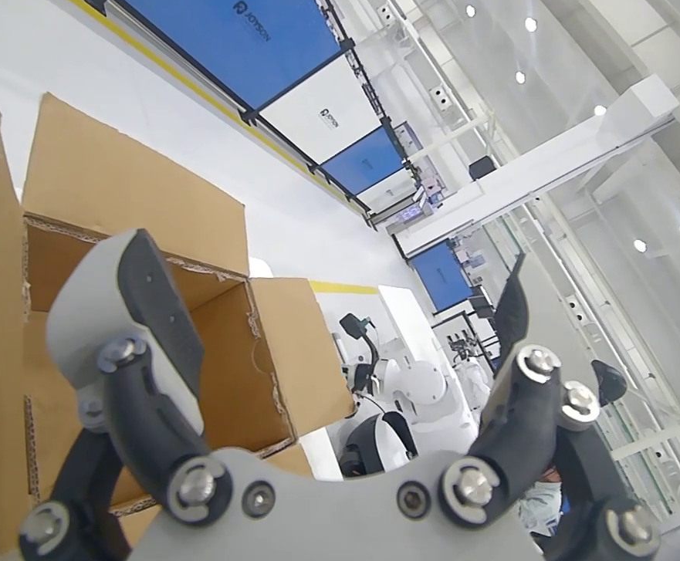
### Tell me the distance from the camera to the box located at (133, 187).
roughly 0.39 m

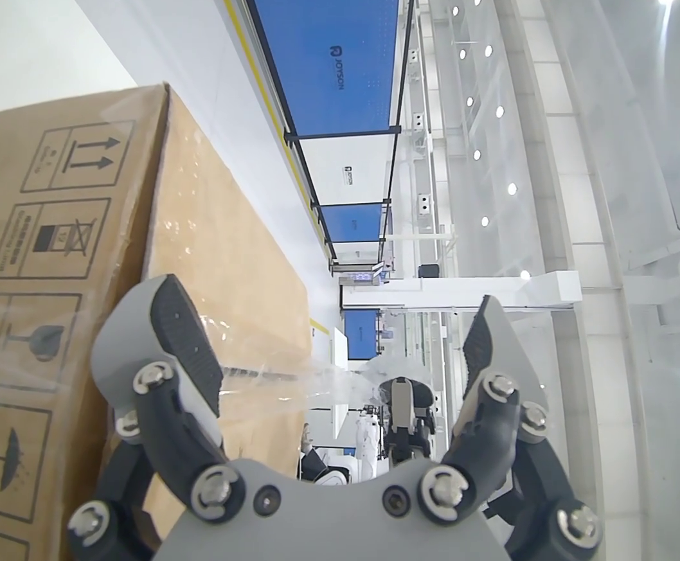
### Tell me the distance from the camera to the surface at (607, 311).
roughly 5.46 m

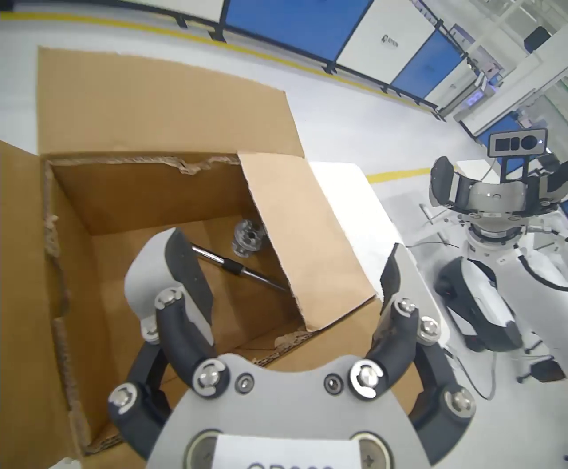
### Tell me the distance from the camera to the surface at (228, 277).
roughly 0.35 m

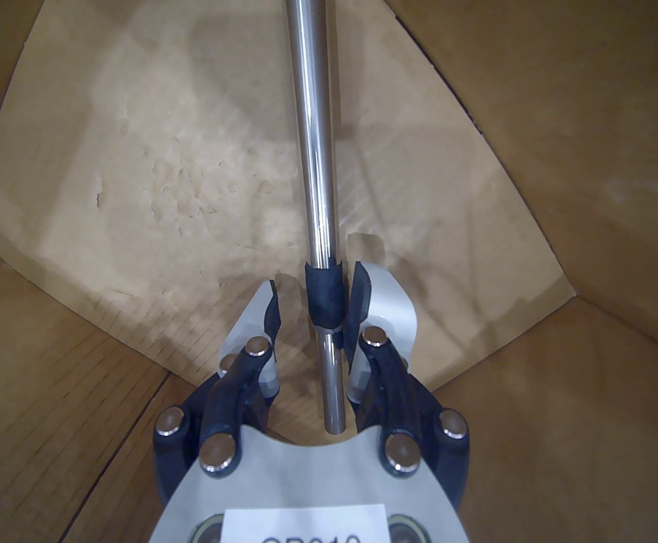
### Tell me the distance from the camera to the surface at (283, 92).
roughly 0.11 m

